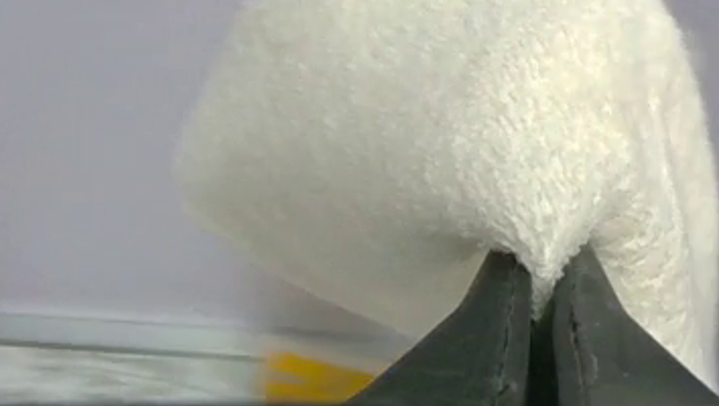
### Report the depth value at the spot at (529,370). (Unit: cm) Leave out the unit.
9.4

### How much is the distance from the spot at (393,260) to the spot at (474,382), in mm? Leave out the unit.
82

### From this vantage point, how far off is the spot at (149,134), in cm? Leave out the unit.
55.4

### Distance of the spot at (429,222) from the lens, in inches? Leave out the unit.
5.9

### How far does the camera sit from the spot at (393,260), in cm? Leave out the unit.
16.5

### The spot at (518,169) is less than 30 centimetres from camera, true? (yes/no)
Yes.

